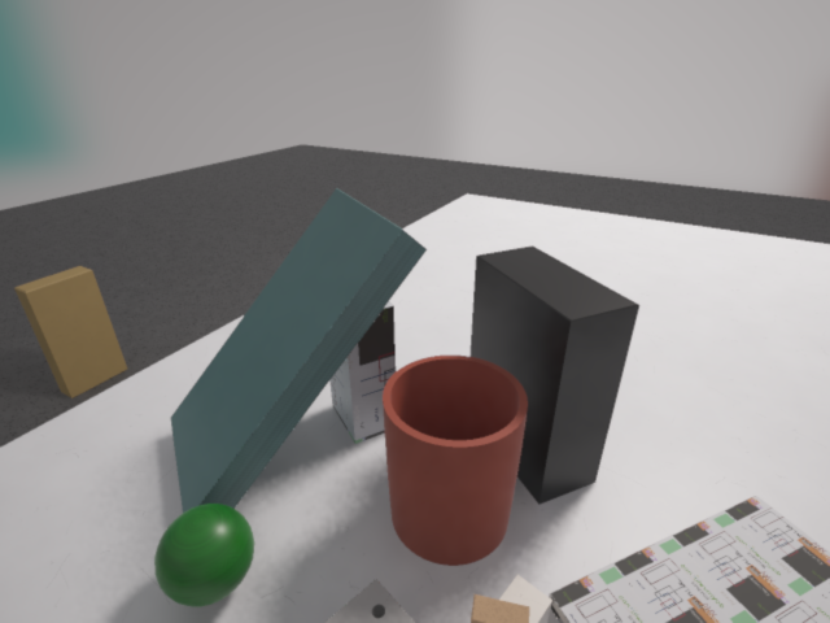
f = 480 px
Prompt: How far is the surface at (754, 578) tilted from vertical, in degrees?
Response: 90

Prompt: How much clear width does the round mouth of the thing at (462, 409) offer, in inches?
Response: 3.2

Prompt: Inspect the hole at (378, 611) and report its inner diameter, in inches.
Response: 0.3

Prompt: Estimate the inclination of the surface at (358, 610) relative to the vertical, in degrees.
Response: 90

